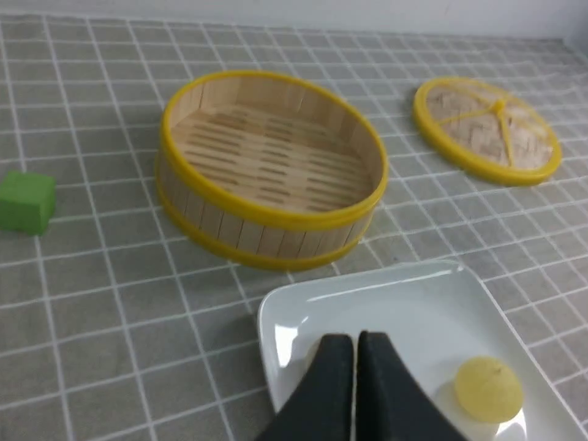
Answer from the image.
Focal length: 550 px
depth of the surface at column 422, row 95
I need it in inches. Approximately 30 in.
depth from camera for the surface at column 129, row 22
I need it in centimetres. Approximately 74 cm.
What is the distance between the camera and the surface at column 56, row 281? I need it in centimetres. Approximately 44 cm.
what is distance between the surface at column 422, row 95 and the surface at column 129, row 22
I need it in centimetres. Approximately 40 cm.
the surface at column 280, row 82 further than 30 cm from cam Yes.
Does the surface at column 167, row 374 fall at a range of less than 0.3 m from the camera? No.
